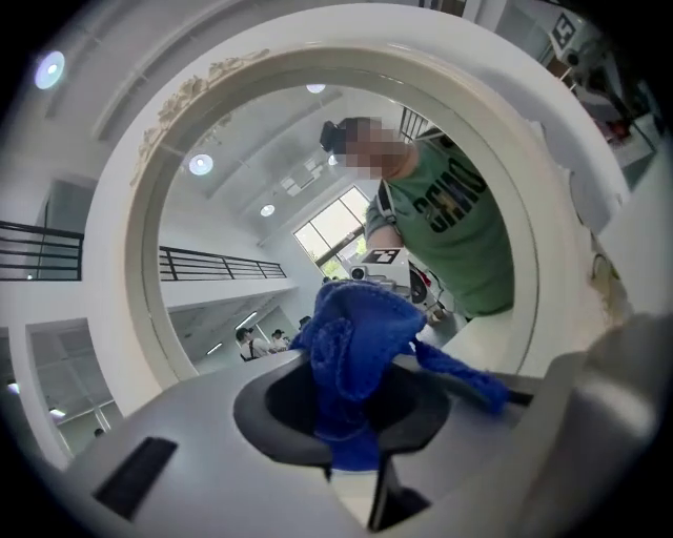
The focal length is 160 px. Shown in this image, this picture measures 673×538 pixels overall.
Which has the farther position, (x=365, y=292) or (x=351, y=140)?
(x=351, y=140)

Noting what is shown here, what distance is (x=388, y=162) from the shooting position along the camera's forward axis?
1.288ft

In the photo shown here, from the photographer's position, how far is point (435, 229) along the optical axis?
448mm

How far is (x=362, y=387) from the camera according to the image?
7.0cm

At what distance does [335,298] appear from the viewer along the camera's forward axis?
92 millimetres

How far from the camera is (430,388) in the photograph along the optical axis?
51 millimetres

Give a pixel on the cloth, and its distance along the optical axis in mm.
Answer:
(352,358), 76 mm

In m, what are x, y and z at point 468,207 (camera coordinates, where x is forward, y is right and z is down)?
(0.355, 0.375, -0.172)

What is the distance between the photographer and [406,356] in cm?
7.4

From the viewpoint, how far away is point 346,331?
8.3cm

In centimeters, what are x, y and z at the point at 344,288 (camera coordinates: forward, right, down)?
(9.2, 0.5, 1.2)

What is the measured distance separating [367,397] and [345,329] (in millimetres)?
38

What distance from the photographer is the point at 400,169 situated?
41.3 cm

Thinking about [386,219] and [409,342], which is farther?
[386,219]

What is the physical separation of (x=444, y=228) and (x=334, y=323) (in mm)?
504

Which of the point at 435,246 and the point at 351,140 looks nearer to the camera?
the point at 351,140

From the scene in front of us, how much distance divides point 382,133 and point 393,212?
10.11 inches

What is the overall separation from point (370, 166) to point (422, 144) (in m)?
0.18
